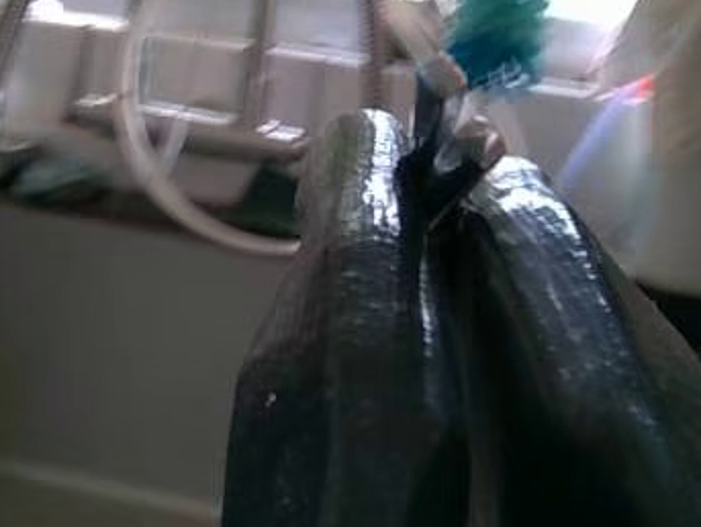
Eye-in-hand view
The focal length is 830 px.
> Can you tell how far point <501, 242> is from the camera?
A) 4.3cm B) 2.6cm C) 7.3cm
C
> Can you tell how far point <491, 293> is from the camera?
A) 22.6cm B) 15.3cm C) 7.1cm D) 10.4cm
C
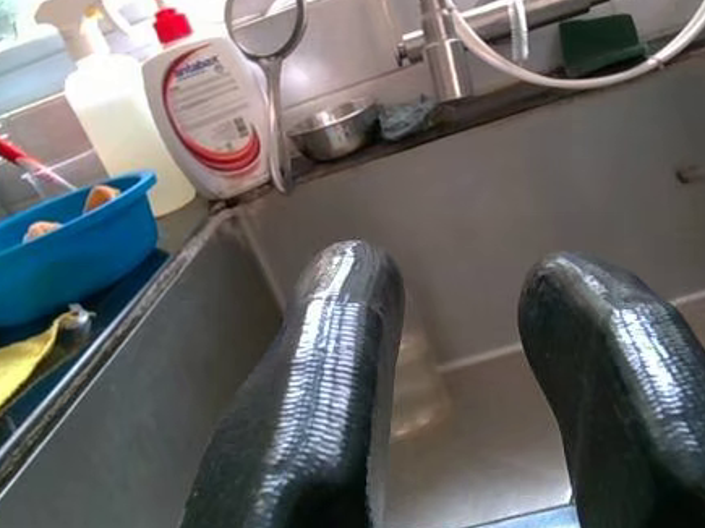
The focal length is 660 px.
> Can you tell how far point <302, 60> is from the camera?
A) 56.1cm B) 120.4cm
A
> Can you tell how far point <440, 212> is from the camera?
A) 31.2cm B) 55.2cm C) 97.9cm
B
